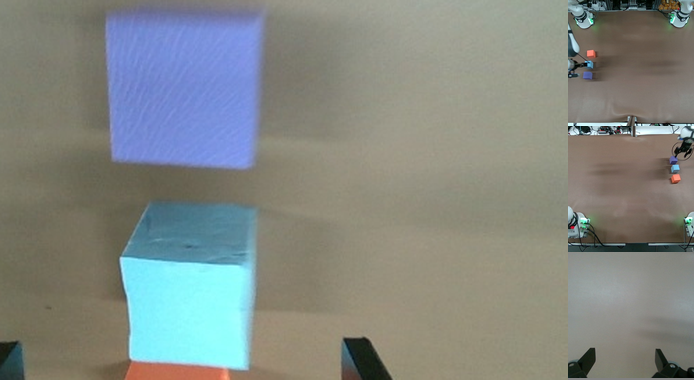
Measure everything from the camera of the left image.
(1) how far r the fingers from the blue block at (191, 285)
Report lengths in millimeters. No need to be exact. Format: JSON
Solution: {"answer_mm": 81}
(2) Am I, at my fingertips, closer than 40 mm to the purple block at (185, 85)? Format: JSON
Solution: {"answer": false}
